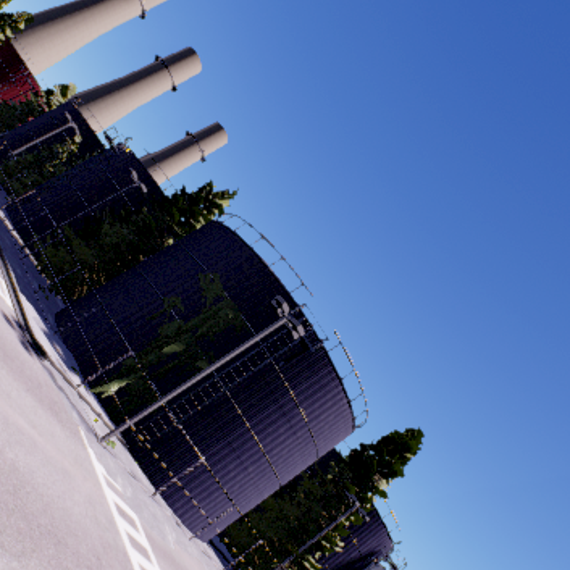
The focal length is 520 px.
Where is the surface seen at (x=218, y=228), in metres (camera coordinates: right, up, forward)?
(-4.44, 3.56, 34.17)

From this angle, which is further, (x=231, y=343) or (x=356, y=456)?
(x=356, y=456)

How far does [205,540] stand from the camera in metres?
31.5

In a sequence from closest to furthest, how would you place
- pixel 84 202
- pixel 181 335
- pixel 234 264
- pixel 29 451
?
pixel 29 451 < pixel 181 335 < pixel 234 264 < pixel 84 202

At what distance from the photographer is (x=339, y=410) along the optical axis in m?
31.8

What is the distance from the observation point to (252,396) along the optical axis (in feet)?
94.4

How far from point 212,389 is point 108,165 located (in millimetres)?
28022

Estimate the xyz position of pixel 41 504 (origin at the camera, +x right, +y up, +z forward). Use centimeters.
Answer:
(-578, -521, 1166)

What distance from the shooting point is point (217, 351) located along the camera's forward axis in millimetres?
28628

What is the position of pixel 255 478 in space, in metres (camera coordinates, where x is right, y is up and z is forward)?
(-1.83, -11.79, 30.33)

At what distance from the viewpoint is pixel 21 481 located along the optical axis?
11.4 meters

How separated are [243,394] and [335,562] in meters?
23.1

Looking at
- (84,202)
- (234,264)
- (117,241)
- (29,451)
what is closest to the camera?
(29,451)

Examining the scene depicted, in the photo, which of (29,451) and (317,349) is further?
(317,349)

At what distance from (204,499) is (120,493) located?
33.1 feet

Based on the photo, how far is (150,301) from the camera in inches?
1190

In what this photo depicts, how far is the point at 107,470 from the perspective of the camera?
65.2ft

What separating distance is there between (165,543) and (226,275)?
15.0 m

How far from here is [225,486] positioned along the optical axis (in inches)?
1147

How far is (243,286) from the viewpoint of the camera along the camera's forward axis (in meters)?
30.2

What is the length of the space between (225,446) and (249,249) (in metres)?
11.7

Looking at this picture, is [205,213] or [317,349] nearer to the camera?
[317,349]

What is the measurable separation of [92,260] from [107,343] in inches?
464
